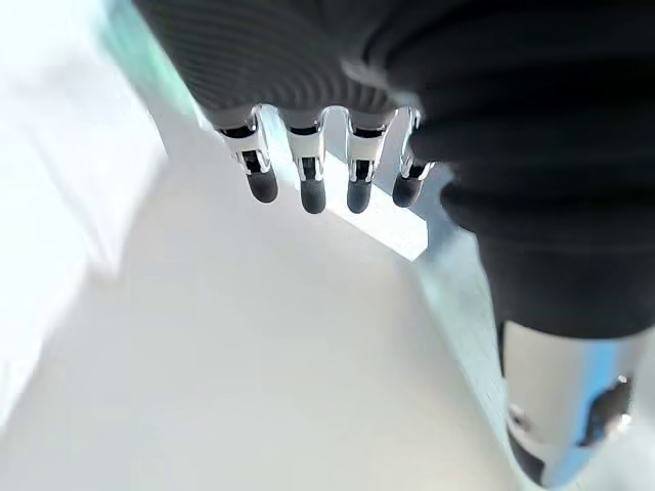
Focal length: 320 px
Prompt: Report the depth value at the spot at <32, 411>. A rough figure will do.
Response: The depth is 0.41 m.

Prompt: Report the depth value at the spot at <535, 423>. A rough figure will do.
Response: The depth is 0.09 m.

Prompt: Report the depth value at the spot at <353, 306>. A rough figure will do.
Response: The depth is 0.95 m.

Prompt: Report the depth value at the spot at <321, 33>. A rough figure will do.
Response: The depth is 0.06 m.

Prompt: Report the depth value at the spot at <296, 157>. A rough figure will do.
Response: The depth is 0.16 m.

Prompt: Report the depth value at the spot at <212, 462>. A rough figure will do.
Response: The depth is 0.50 m.

